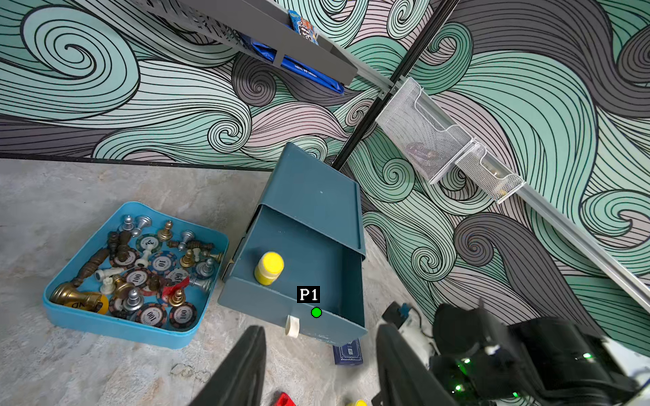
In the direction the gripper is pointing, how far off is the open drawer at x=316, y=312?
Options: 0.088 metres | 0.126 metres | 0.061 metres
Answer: 0.126 metres
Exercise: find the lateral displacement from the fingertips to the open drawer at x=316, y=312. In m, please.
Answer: 0.005 metres to the left.
